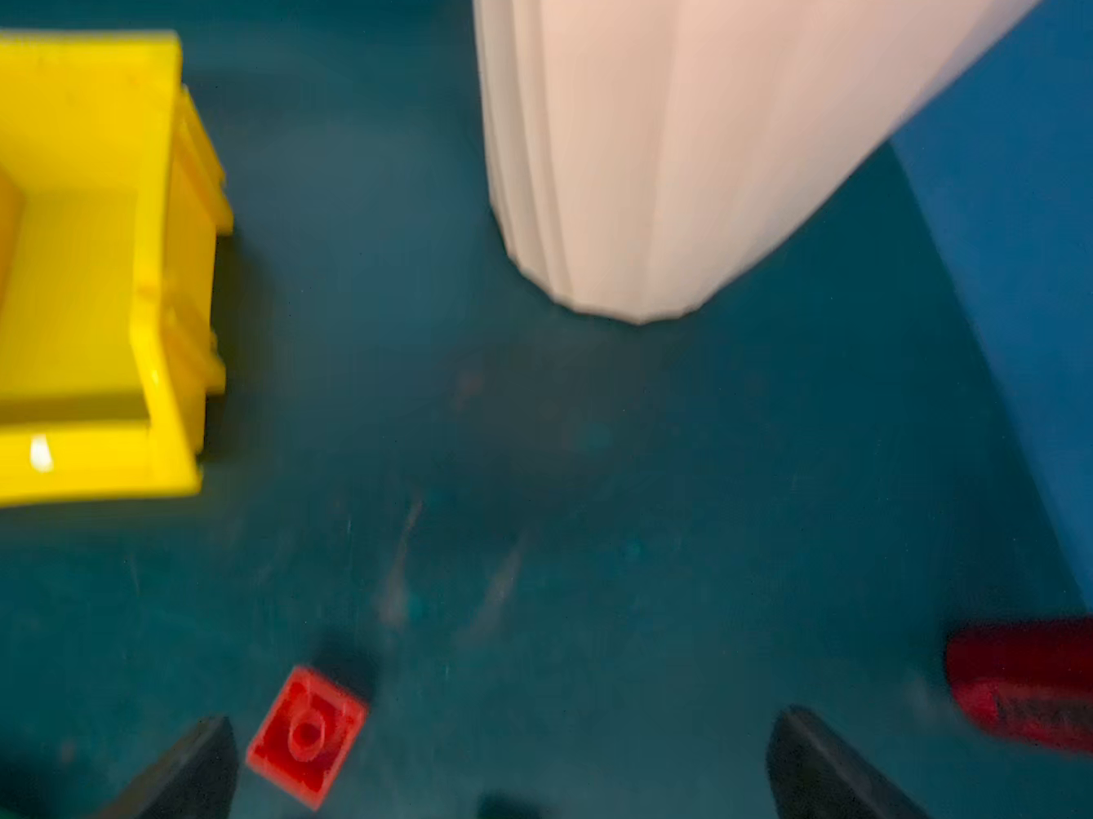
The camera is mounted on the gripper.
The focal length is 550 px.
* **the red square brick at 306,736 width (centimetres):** 3.5
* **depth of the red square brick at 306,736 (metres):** 0.215
